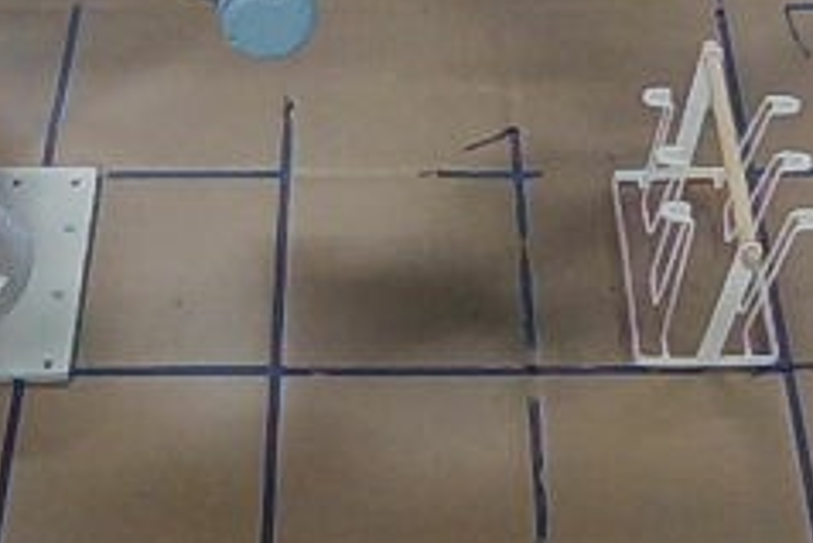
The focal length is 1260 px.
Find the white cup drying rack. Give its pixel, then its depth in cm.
(705, 261), 123.5 cm
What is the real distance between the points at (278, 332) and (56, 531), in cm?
27.7
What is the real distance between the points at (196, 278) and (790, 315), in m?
0.574
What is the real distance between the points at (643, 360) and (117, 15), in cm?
71.5
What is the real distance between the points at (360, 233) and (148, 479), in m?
0.333
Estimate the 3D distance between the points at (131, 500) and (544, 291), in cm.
44.0
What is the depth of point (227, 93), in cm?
135.5
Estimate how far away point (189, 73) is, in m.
1.368
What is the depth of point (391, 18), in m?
1.407
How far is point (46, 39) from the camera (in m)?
1.396
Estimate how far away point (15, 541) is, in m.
1.095
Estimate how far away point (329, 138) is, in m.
1.322
